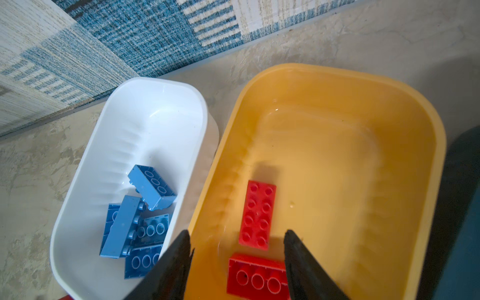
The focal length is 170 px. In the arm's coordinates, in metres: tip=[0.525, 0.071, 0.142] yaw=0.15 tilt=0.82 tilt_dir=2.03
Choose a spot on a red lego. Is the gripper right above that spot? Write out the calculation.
Red lego: pixel (254, 236)
Spot straight below the gripper: (262, 225)
Gap right in the picture ~ -0.010 m
Gap up in the picture ~ -0.010 m
Picture right, in the arm's axes = (cos(yaw), sin(yaw)) = (cos(0.15), sin(0.15)) = (0.989, 0.149)
Picture up, in the arm's axes = (-sin(yaw), cos(yaw)) = (-0.149, 0.989)
Move = gap right * picture right + gap up * picture up = -0.010 * (0.989, 0.149) + (-0.010) * (-0.149, 0.989) = (-0.008, -0.011) m
Goal = tip + move = (0.525, 0.071) + (-0.008, -0.011) = (0.517, 0.060) m
Distance to move = sqrt((-0.008)**2 + (-0.011)**2) = 0.014 m
Lined up (within 0.02 m)? 0.014 < 0.02, so yes
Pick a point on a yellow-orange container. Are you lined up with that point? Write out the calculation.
Yellow-orange container: pixel (337, 134)
Spot straight below the gripper: (262, 225)
Gap right in the picture ~ 0.090 m
Gap up in the picture ~ 0.093 m
Picture right, in the arm's axes = (cos(yaw), sin(yaw)) = (cos(0.15), sin(0.15)) = (0.989, 0.149)
Picture up, in the arm's axes = (-sin(yaw), cos(yaw)) = (-0.149, 0.989)
Move = gap right * picture right + gap up * picture up = 0.090 * (0.989, 0.149) + 0.093 * (-0.149, 0.989) = (0.075, 0.105) m
Goal = tip + move = (0.525, 0.071) + (0.075, 0.105) = (0.600, 0.176) m
Distance to move = sqrt(0.075**2 + 0.105**2) = 0.129 m
Lined up (within 0.02 m)? 0.129 >= 0.02, so no
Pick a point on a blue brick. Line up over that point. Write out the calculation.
Blue brick: pixel (159, 196)
Spot straight below the gripper: (262, 225)
Gap right in the picture ~ -0.126 m
Gap up in the picture ~ 0.030 m
Picture right, in the arm's axes = (cos(yaw), sin(yaw)) = (cos(0.15), sin(0.15)) = (0.989, 0.149)
Picture up, in the arm's axes = (-sin(yaw), cos(yaw)) = (-0.149, 0.989)
Move = gap right * picture right + gap up * picture up = -0.126 * (0.989, 0.149) + 0.030 * (-0.149, 0.989) = (-0.129, 0.011) m
Goal = tip + move = (0.525, 0.071) + (-0.129, 0.011) = (0.396, 0.082) m
Distance to move = sqrt((-0.129)**2 + 0.011**2) = 0.129 m
Lined up to begin with (within 0.02 m)? 0.129 >= 0.02, so no
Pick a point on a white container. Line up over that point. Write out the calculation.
White container: pixel (155, 128)
Spot straight below the gripper: (262, 225)
Gap right in the picture ~ -0.170 m
Gap up in the picture ~ 0.132 m
Picture right, in the arm's axes = (cos(yaw), sin(yaw)) = (cos(0.15), sin(0.15)) = (0.989, 0.149)
Picture up, in the arm's axes = (-sin(yaw), cos(yaw)) = (-0.149, 0.989)
Move = gap right * picture right + gap up * picture up = -0.170 * (0.989, 0.149) + 0.132 * (-0.149, 0.989) = (-0.188, 0.105) m
Goal = tip + move = (0.525, 0.071) + (-0.188, 0.105) = (0.337, 0.176) m
Distance to move = sqrt((-0.188)**2 + 0.105**2) = 0.215 m
Lined up to begin with (within 0.02 m)? 0.215 >= 0.02, so no
